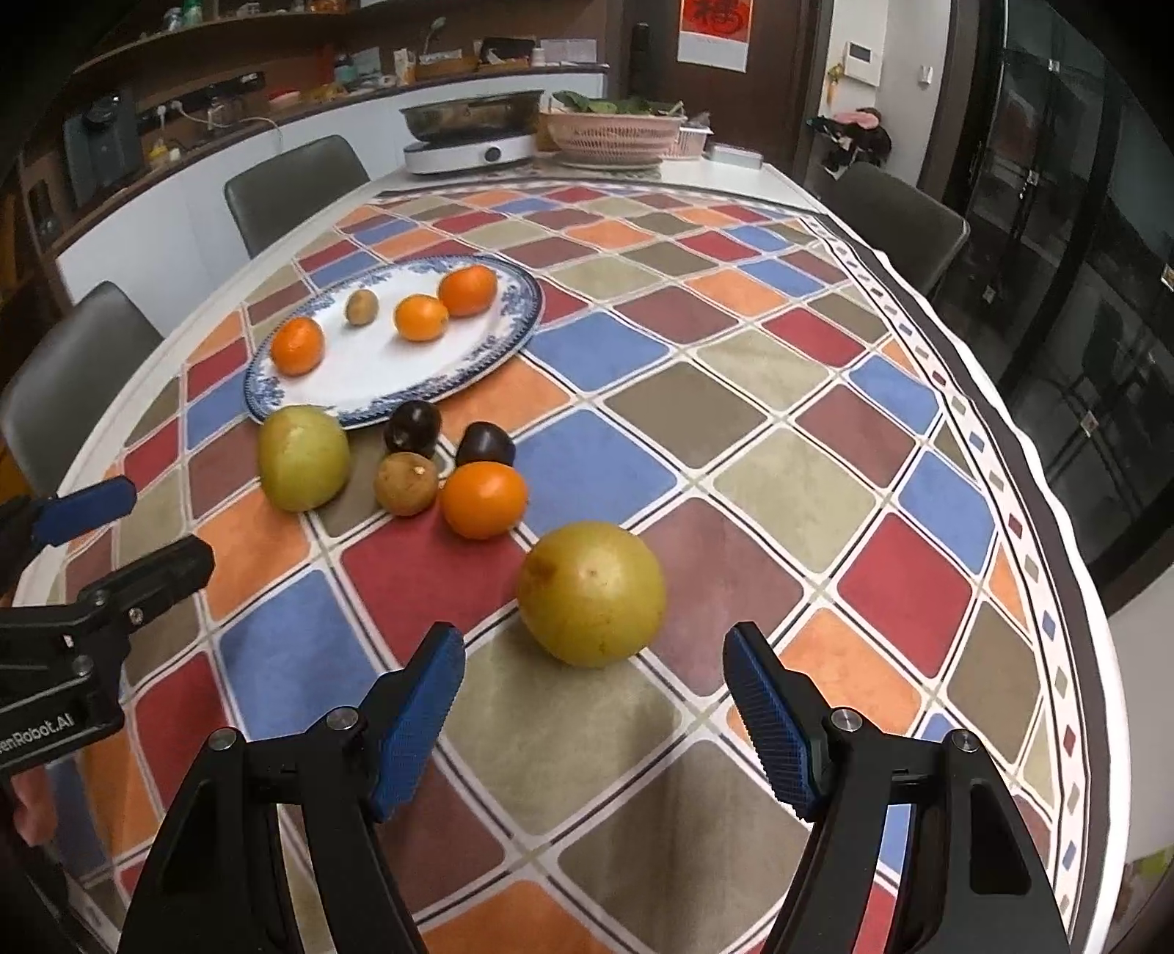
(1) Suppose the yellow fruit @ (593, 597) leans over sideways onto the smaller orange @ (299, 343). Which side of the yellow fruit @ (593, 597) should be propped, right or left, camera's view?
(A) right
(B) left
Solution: B
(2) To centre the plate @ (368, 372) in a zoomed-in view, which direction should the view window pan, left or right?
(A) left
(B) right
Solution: A
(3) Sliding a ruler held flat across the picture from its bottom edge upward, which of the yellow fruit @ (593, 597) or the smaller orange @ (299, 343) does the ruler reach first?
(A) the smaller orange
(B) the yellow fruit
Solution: B
